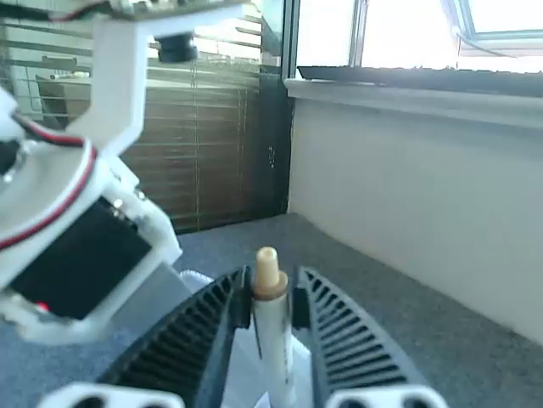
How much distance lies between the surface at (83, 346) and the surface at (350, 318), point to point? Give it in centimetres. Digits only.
38.5
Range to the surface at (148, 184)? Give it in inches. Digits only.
26.0
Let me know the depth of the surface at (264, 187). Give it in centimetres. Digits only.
78.6
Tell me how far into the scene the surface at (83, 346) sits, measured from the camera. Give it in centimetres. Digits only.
39.3
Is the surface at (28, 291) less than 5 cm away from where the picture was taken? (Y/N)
N.
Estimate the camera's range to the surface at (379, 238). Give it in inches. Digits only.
24.2
